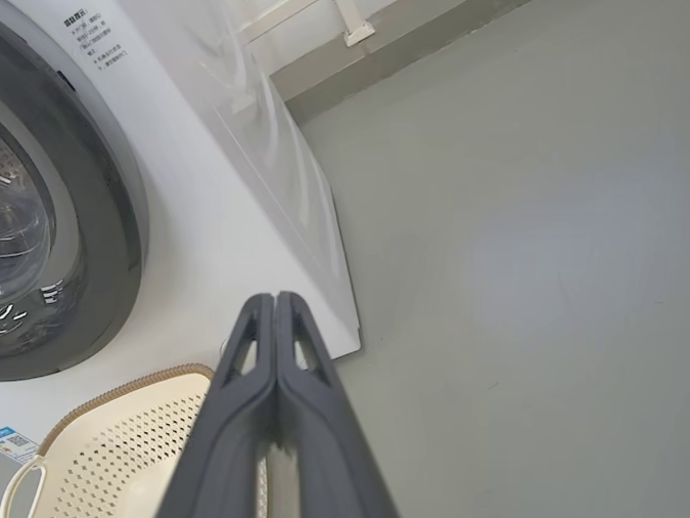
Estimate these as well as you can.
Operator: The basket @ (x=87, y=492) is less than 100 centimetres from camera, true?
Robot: Yes
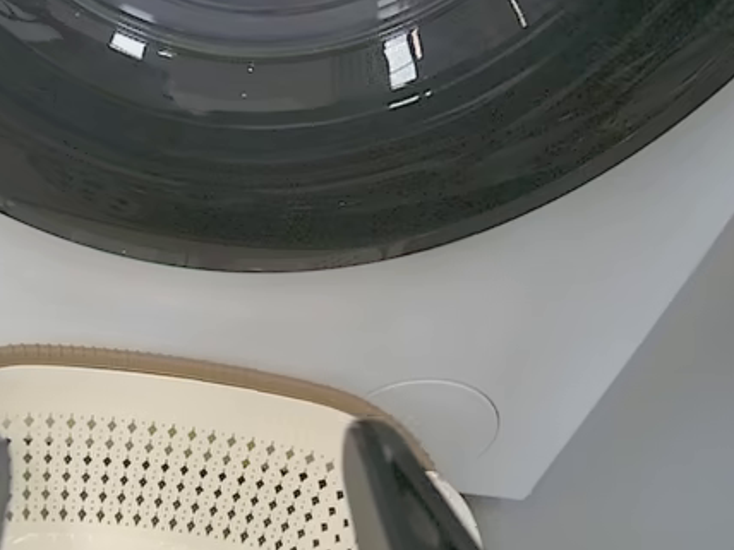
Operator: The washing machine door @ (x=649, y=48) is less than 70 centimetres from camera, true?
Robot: Yes
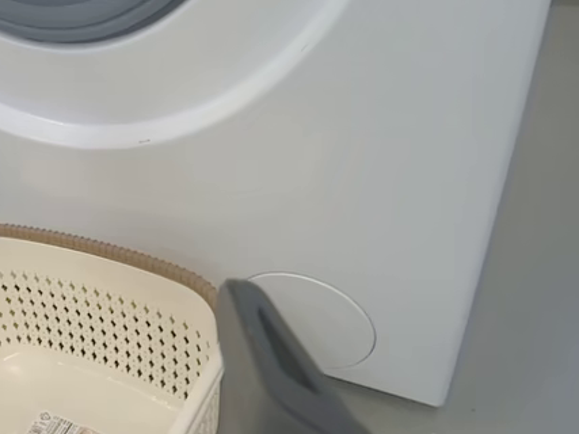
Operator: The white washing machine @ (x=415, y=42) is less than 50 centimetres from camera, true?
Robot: Yes
